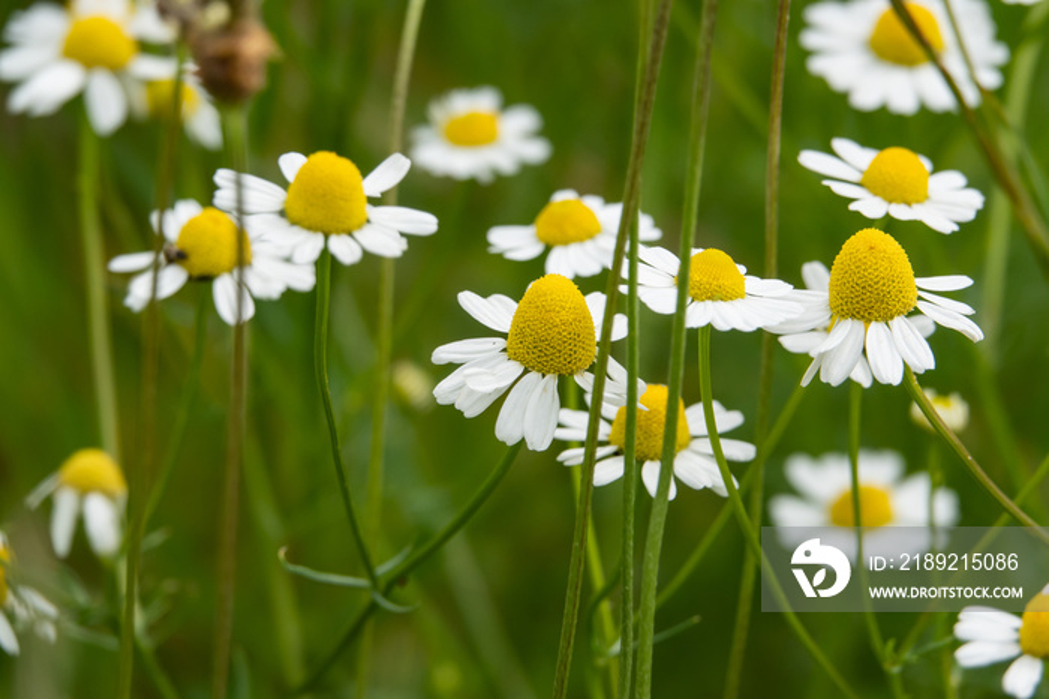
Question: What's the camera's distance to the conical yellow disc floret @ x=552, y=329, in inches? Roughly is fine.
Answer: It's roughly 6 in from the lens.

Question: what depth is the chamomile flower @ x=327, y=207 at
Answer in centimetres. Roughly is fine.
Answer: Somewhere near 16 cm.

